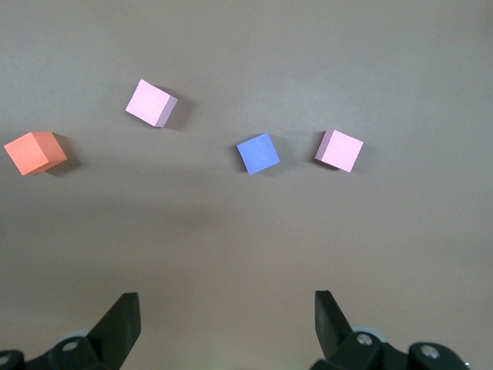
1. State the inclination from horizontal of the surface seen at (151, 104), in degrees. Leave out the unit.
2
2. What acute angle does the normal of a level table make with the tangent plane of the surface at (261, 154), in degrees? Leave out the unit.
90
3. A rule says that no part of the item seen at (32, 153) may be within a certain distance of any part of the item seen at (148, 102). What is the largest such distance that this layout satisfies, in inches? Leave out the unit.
6.6
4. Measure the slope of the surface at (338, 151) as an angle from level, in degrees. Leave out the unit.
1
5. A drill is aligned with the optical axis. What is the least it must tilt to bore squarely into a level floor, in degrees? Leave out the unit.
9
